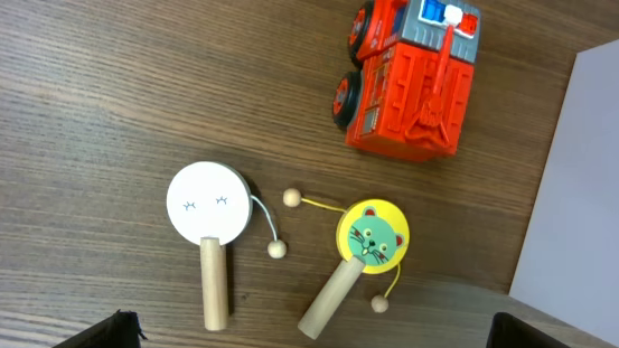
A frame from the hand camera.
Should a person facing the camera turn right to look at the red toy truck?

no

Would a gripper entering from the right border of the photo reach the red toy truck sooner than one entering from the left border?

yes

